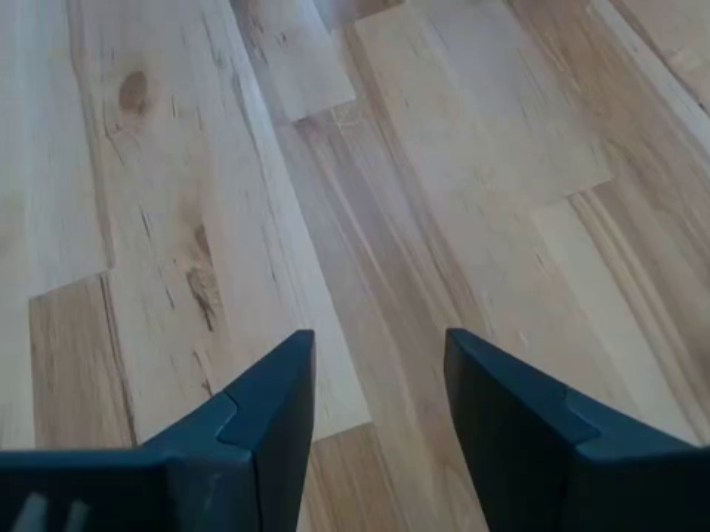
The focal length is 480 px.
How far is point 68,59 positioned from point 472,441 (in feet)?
1.00

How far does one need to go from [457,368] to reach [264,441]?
0.05 metres

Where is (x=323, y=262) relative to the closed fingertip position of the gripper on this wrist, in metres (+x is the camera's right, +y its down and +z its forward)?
(-0.020, -0.021, 0.092)

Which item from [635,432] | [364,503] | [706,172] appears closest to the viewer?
[635,432]

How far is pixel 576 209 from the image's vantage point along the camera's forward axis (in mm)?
197

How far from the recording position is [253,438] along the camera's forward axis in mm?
60

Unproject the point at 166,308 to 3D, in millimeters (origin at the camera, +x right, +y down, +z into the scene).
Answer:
(-81, 18, 202)

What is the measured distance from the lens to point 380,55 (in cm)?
24.3

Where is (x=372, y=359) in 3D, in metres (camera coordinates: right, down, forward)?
(0.006, 0.036, 0.183)

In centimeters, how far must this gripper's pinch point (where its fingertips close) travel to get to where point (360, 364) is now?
7.6

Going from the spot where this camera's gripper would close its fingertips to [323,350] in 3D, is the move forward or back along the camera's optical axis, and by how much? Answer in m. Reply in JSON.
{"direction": "forward", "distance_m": 0.078}

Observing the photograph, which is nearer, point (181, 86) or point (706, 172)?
point (706, 172)

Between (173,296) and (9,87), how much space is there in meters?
0.18

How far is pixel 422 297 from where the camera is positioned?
191 mm

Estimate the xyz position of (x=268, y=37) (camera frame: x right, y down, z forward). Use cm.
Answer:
(-4.7, -12.4, 25.8)

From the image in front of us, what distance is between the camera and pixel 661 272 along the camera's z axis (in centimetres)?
18.3

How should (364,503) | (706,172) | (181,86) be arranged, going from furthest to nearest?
(181,86) > (706,172) > (364,503)

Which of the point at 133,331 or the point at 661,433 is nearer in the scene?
the point at 661,433

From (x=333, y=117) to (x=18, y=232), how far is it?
0.538 feet

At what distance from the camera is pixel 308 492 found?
0.17m

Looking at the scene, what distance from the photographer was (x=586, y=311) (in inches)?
7.11

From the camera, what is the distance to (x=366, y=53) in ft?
0.80

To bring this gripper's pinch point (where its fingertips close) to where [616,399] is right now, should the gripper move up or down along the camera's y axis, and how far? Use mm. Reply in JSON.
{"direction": "down", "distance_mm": 27}

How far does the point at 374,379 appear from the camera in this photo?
0.592 feet

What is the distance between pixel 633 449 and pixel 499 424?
0.076 feet

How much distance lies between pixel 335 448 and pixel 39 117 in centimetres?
23.9
